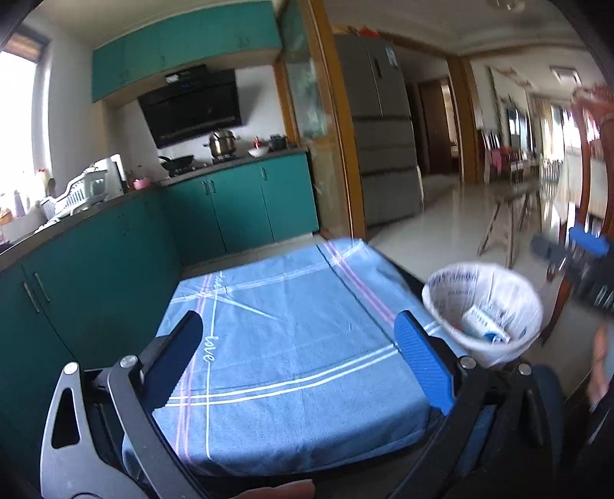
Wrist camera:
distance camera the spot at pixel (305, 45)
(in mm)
1240 millimeters.

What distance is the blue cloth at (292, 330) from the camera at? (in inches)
15.5 inches.

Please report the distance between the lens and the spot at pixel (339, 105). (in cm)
124.2 centimeters.

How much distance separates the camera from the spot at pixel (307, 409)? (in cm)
24.4 centimeters.

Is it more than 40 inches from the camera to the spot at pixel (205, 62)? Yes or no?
Yes.

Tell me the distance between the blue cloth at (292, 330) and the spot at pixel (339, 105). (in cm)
134.3 centimeters.

